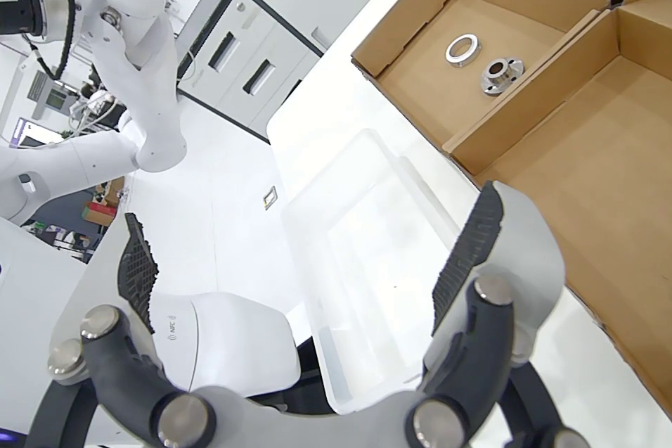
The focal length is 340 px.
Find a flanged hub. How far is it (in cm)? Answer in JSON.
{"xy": [498, 74], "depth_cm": 42.7}
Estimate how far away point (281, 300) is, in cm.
176.1
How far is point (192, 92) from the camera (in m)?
1.09
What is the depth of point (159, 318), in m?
0.48
